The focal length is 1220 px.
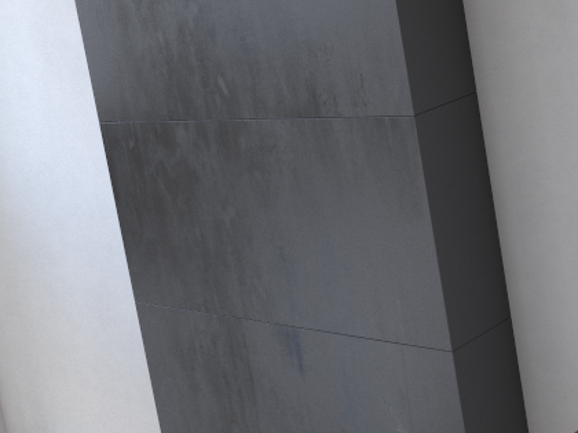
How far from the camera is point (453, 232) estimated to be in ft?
12.5

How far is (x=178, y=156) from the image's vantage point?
441 centimetres

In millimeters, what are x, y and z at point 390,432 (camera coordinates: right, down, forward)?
(320, 697, 4101)

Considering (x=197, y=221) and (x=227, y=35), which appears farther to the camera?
(x=197, y=221)

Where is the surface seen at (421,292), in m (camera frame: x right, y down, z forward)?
(0.40, 0.23, 3.83)

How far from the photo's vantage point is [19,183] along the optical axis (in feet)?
18.8

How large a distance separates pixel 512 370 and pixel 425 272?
1.66ft

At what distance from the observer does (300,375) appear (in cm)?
431

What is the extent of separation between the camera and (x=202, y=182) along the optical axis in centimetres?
436

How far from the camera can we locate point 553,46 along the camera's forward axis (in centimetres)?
365

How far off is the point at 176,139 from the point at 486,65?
1169 mm

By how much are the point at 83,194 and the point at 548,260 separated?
90.7 inches

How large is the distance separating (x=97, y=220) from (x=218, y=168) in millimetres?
1287

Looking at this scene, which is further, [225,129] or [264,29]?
[225,129]

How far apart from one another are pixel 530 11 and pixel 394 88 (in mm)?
451

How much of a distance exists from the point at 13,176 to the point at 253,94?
6.90 feet

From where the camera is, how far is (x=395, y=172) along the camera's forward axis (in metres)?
3.76

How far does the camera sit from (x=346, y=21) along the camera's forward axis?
3.71 m

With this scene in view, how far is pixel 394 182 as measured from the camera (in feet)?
12.4

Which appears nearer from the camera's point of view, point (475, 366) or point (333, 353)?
point (475, 366)

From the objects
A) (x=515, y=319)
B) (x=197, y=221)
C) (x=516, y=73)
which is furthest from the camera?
(x=197, y=221)

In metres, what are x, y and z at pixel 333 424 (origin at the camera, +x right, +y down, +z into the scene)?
(0.14, 0.70, 4.27)

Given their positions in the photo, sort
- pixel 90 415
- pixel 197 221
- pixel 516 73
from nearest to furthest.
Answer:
pixel 516 73, pixel 197 221, pixel 90 415
